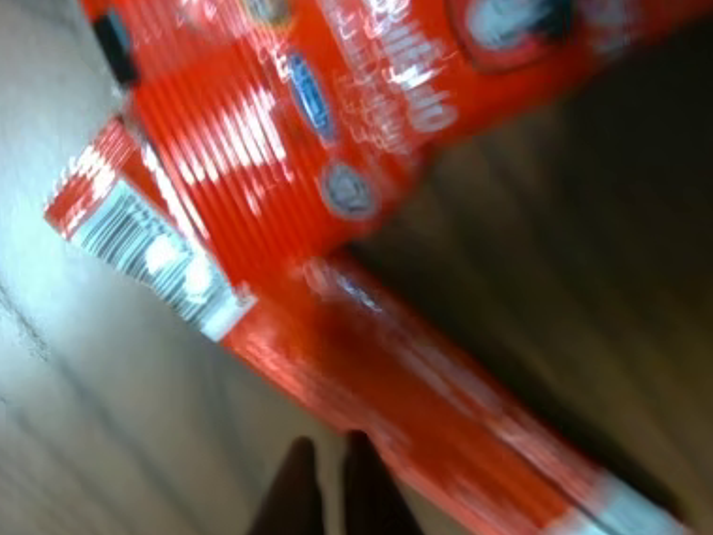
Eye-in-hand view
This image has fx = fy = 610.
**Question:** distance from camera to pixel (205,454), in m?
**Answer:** 0.132 m

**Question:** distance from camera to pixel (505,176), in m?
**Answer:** 0.119 m

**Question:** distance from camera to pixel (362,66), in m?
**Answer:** 0.089 m

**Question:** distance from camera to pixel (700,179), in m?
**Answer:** 0.122 m

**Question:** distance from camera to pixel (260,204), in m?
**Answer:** 0.099 m

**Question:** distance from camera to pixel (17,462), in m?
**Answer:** 0.130 m

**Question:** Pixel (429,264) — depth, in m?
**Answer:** 0.123 m

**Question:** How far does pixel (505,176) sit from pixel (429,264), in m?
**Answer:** 0.022 m

